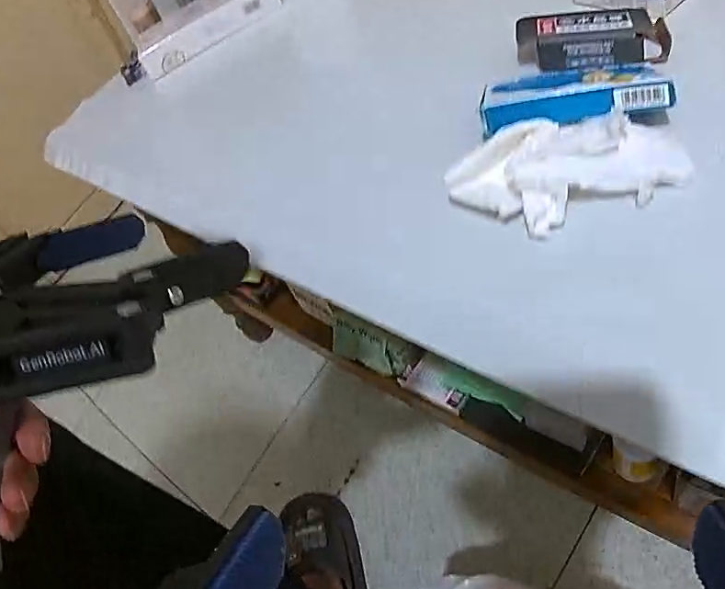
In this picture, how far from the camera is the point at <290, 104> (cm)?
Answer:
~46.1 centimeters
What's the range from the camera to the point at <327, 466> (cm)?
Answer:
~83.4 centimeters
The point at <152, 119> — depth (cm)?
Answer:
~56.8 centimeters
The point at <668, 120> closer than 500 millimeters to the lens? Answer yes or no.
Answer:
Yes
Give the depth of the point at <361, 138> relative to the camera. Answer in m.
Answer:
~0.388 meters
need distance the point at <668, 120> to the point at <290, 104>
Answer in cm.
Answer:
~29.9 centimeters
